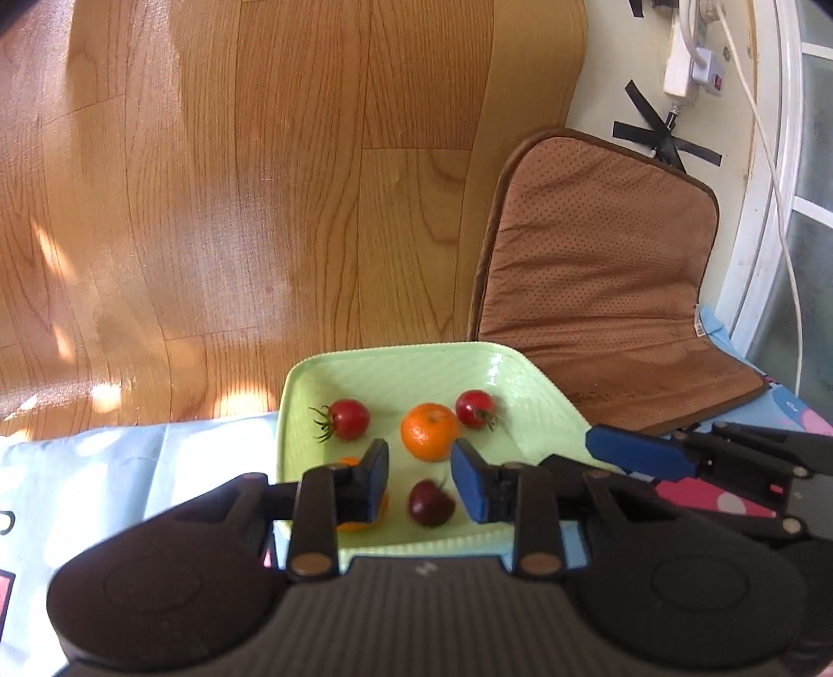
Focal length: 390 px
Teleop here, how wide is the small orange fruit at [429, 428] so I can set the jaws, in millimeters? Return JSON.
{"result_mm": 37}
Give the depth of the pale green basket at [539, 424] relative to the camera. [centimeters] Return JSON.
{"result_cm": 25.3}
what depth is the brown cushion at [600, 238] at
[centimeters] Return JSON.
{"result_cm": 34.3}
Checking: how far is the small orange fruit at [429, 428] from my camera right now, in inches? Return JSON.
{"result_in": 9.5}
